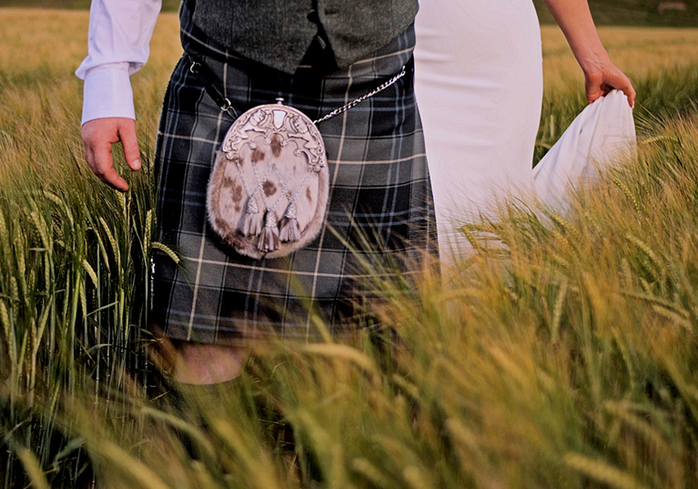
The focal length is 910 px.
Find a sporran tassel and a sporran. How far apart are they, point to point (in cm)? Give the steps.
Sporran tassel: pixel (269, 234), depth ≈ 129.3 cm
Sporran: pixel (269, 175), depth ≈ 129.5 cm
Offset in the image plane ≈ 8.4 cm
Depth offset = 129.5 - 129.3 = 0.2 cm
Straight-line distance = √(offset in the image plane² + depth offset²) = √(8.4² + 0.2²) = 8.4 cm
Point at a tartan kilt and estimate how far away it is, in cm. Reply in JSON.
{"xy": [348, 229], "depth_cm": 137.3}
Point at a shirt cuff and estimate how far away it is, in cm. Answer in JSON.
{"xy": [107, 94], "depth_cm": 131.5}
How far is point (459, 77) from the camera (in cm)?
155.6
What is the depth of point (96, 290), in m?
1.435
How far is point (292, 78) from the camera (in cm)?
130.7
